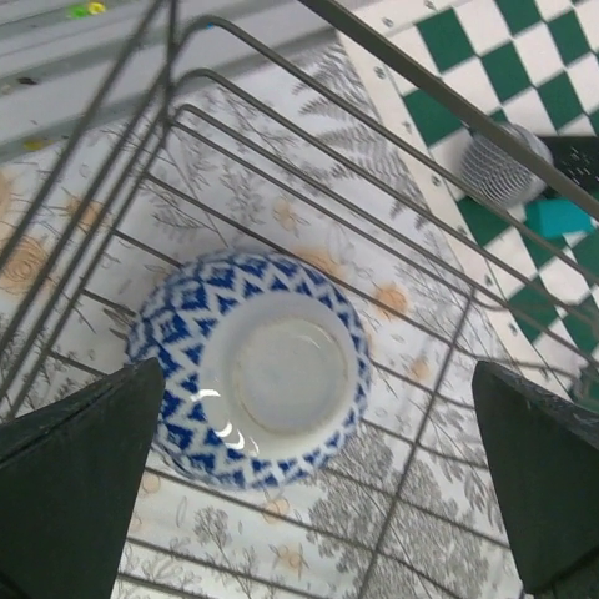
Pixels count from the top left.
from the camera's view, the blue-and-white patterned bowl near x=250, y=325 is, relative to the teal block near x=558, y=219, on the left.
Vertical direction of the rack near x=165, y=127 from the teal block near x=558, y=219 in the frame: up
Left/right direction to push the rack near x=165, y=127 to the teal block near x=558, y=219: right.
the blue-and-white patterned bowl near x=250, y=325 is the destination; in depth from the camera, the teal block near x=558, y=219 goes closer
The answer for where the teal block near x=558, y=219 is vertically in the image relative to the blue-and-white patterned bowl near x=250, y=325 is up.
